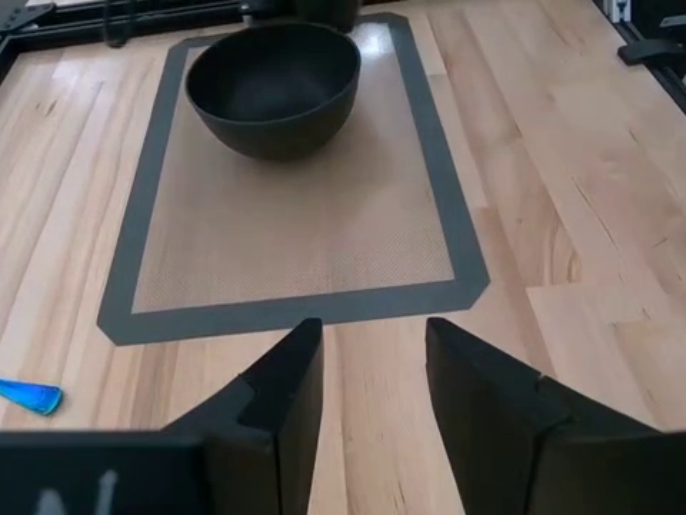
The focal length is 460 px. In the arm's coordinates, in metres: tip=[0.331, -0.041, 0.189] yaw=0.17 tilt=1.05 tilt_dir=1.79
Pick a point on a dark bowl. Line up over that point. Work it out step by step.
Dark bowl: pixel (275, 87)
Where the gripper would land: below the image
Error right in the image ≈ -0.083 m
Error up in the image ≈ 0.367 m
Image right, in the arm's axes = (cos(yaw), sin(yaw)) = (cos(0.17), sin(0.17)) = (0.986, 0.169)
Image up, in the arm's axes = (-sin(yaw), cos(yaw)) = (-0.169, 0.986)
Move = error right * image right + error up * image up = -0.083 * (0.986, 0.169) + 0.367 * (-0.169, 0.986) = (-0.144, 0.348) m
Target = tip + move = (0.331, -0.041) + (-0.144, 0.348) = (0.187, 0.307) m
Distance to move = sqrt((-0.144)^2 + 0.348^2) = 0.377 m
Already lined up (within 0.02 m)? 0.377 >= 0.02, so no
